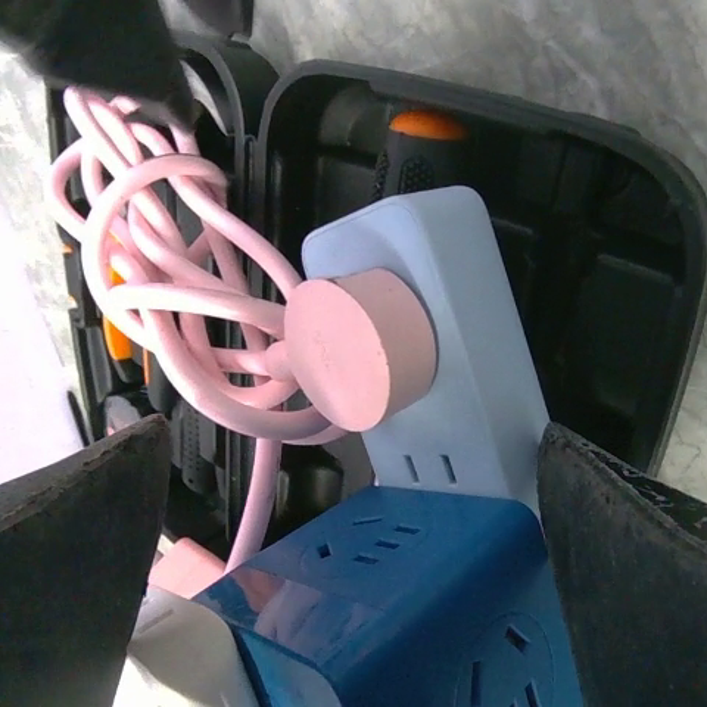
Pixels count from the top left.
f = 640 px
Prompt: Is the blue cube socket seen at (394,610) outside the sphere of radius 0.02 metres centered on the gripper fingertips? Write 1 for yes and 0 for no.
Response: 1

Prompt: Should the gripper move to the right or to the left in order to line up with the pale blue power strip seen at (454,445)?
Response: Right

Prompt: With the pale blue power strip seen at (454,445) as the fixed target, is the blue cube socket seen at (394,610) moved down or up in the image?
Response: Up

